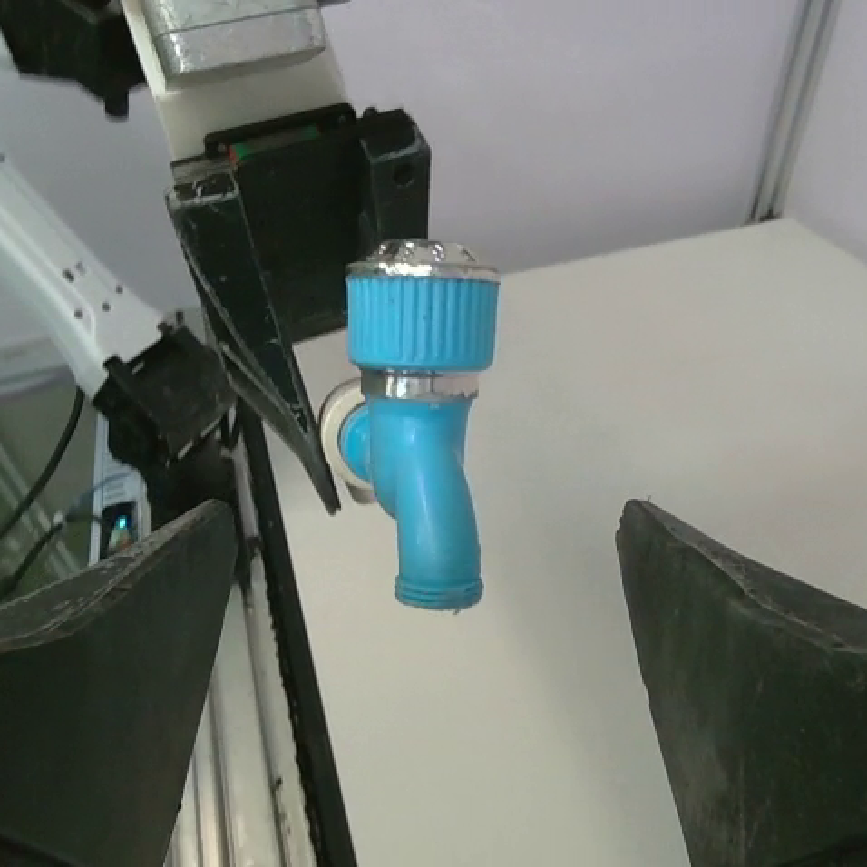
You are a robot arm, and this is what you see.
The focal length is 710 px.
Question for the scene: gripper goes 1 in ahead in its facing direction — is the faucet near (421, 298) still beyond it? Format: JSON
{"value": true}
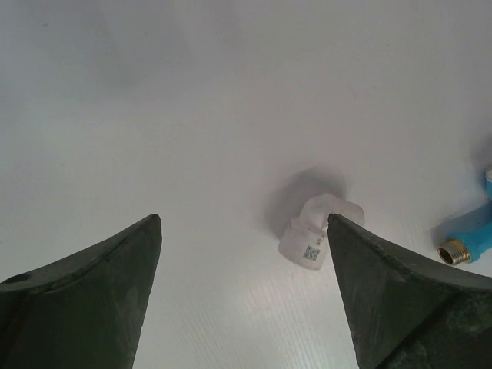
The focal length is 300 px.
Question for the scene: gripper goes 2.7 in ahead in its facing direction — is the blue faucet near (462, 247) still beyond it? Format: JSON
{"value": false}
